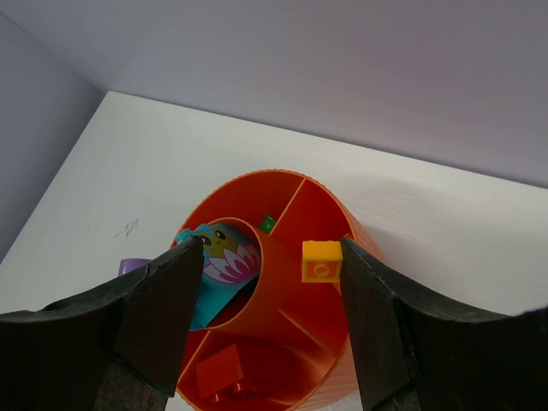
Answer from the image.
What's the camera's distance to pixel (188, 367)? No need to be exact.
Estimated at 19 cm.
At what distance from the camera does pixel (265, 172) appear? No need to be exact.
Looks like 22 cm.
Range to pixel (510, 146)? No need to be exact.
About 21 cm.
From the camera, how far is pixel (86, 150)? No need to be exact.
I'd estimate 54 cm.
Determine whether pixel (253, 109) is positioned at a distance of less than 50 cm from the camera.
Yes.
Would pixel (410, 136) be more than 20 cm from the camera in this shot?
Yes.
